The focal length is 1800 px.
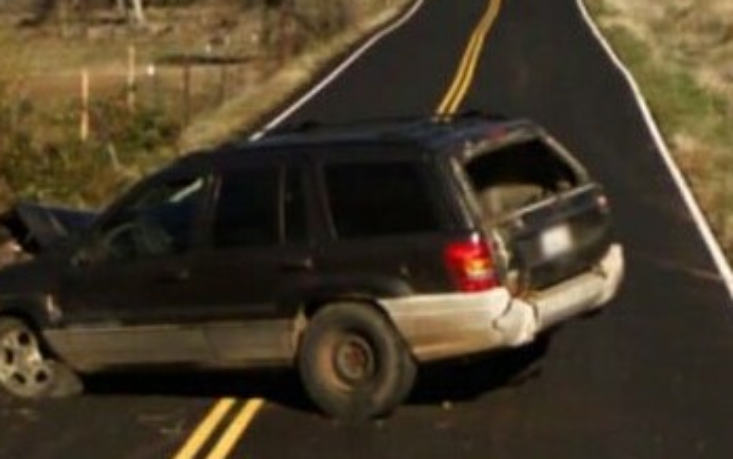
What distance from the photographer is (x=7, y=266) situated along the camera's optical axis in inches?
483

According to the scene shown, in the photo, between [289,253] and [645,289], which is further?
[645,289]

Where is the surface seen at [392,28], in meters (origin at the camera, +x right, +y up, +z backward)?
(0.68, 5.18, -46.23)

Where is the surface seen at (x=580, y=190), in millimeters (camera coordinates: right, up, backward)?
(1377, 251, -11561)

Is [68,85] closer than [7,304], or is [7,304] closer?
[7,304]

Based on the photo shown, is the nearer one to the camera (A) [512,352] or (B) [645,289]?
(A) [512,352]

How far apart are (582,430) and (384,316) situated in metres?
1.38

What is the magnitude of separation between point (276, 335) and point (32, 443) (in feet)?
5.23

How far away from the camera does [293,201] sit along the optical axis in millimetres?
11191

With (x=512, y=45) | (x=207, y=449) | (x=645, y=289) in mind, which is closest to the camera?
(x=207, y=449)

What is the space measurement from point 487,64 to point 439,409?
24971 mm

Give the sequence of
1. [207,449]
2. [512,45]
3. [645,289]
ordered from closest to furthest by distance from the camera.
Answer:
[207,449] → [645,289] → [512,45]

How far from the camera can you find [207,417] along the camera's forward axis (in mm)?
11149

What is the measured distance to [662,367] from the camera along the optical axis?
474 inches

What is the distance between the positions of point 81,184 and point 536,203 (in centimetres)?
1157

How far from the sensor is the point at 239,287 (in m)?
11.2

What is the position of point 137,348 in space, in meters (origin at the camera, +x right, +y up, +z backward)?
(-1.46, -0.76, -11.60)

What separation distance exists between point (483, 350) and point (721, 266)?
6.12 metres

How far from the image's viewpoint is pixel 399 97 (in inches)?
1164

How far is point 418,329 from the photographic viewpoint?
10.7 meters

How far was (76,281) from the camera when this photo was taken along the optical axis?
11766 mm

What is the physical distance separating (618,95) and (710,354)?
18171mm

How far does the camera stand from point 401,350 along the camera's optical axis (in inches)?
423
